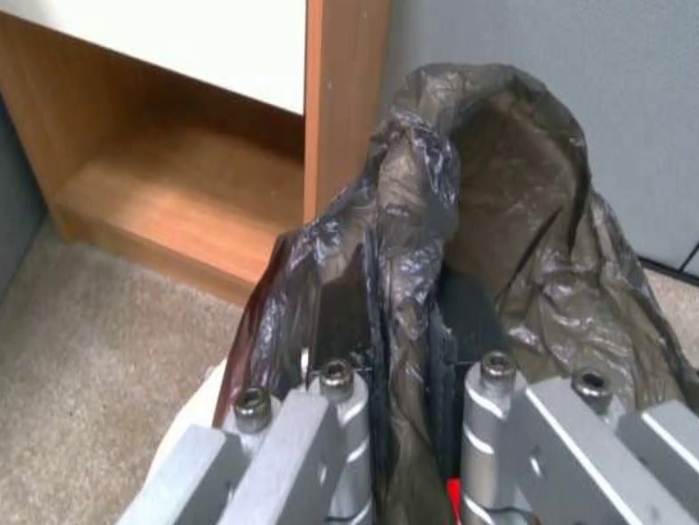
Prompt: What's the camera's distance to point (102, 474), in meters? Tell me briefly.
Response: Estimated at 0.502 metres.

Prompt: Is point (8, 453) or is point (493, 486) the farther one from the camera? Tell me briefly.
Response: I'd go with point (8, 453).

Prompt: Tell which is farther away: point (128, 129) or point (258, 57). Tell me briefly.
Response: Point (128, 129) is further.

